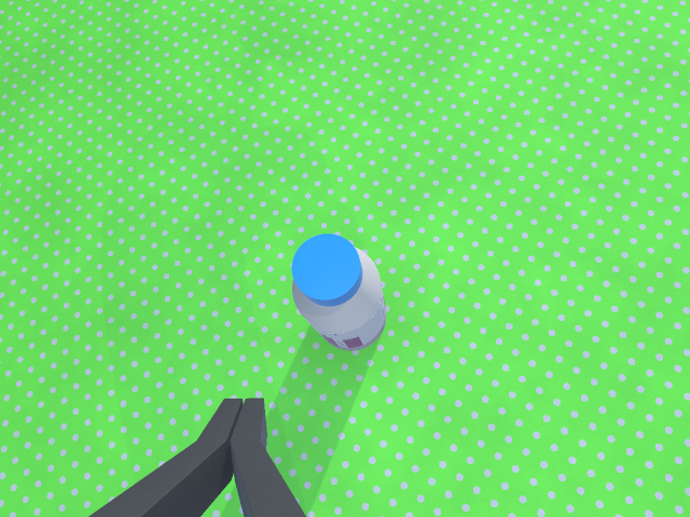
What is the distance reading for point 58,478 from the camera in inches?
12.60

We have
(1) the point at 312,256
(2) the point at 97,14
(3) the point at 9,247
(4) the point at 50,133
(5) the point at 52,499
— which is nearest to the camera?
(1) the point at 312,256

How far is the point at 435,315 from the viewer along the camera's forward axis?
0.324m

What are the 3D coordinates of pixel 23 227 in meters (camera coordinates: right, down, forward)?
(-0.234, -0.022, 0.377)

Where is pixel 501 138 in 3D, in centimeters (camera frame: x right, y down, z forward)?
(10.7, -8.2, 35.5)

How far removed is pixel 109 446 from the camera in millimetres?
323

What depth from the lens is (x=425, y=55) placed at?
382 mm

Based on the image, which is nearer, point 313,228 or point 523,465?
point 523,465

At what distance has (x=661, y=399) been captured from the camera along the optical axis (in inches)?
11.64

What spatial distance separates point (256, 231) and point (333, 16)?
183mm

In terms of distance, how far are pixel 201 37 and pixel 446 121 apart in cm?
20.7

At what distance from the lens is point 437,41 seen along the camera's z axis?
0.385 metres

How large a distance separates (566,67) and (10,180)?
41.6 centimetres

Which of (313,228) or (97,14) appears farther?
(97,14)

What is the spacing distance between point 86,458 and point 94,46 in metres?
0.314

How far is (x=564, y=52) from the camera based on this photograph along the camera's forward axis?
14.57 inches

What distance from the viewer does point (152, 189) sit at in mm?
374

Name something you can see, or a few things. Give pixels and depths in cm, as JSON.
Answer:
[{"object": "bottle", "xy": [339, 292], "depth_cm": 22.0}]
